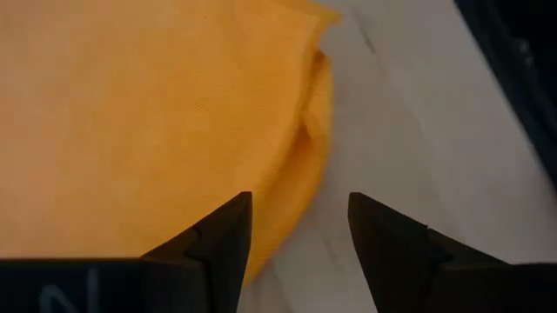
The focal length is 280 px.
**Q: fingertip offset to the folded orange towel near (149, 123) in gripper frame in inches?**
3.2 left, 0.8 up, 2.1 forward

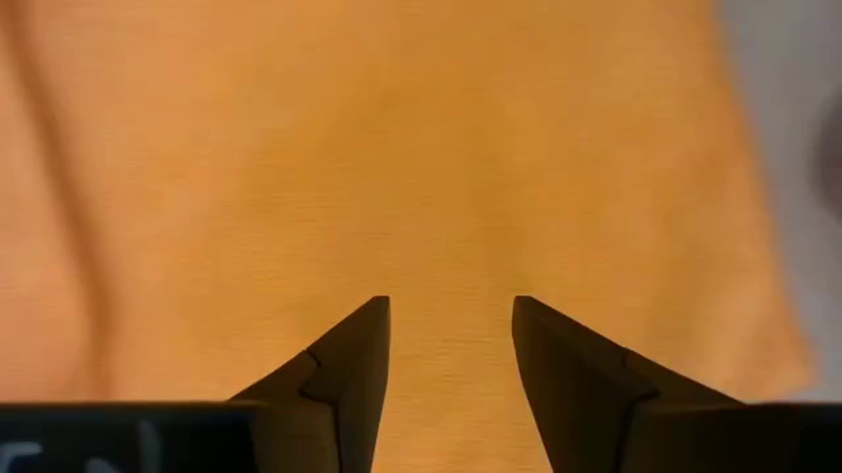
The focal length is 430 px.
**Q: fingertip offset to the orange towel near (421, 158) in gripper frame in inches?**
0.4 left, 1.2 up, 1.9 forward

